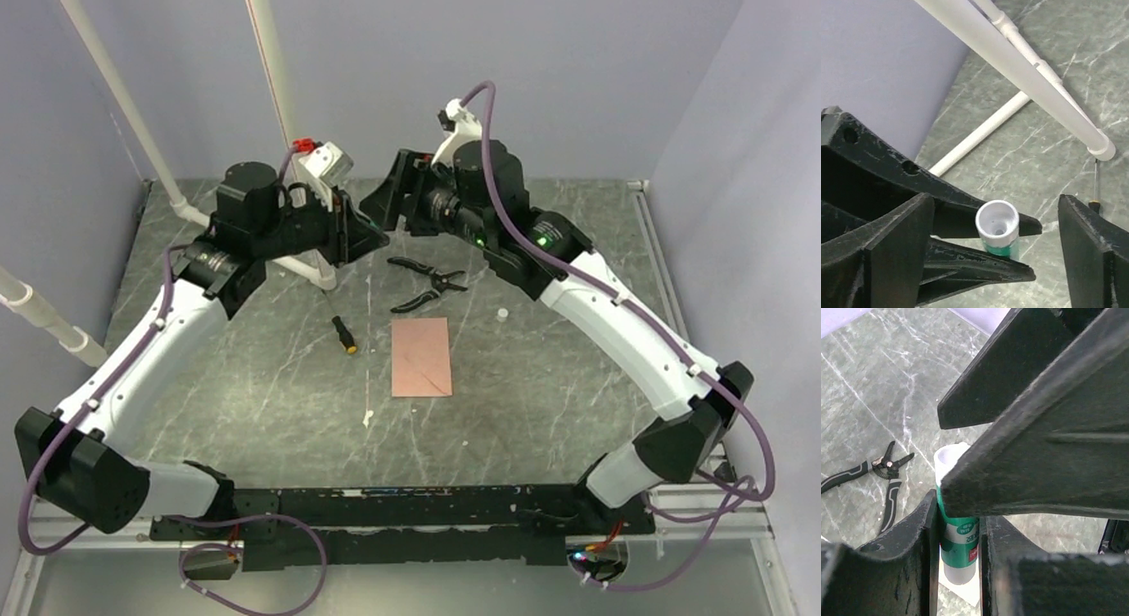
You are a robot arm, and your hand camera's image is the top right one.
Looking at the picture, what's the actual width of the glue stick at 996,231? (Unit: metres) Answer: 0.020 m
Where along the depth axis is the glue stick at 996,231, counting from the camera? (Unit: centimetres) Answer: 15.7 cm
